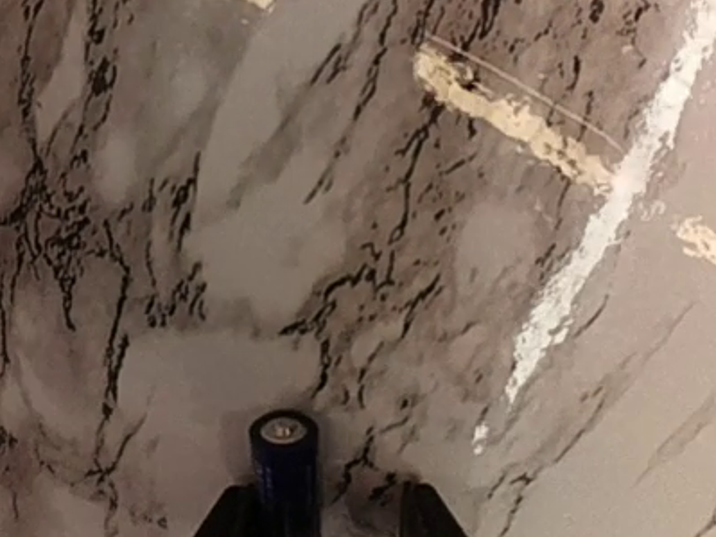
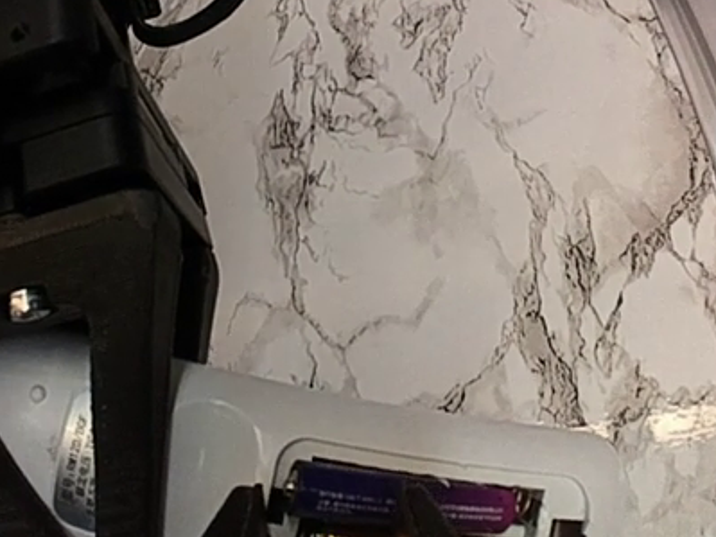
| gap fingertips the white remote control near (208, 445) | 25 mm |
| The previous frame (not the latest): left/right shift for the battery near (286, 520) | 7 mm to the left |
